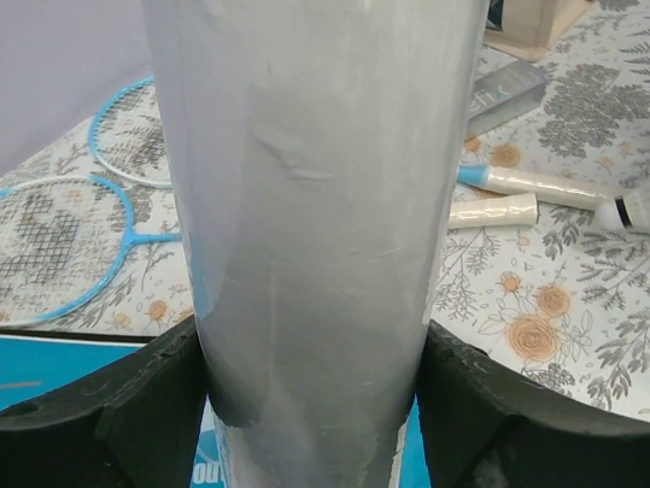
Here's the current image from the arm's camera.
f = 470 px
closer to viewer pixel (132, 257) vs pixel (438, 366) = pixel (438, 366)
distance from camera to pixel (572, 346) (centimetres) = 39
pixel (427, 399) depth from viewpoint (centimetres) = 12
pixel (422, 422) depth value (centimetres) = 13
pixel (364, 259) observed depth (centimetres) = 8
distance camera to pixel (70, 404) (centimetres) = 7
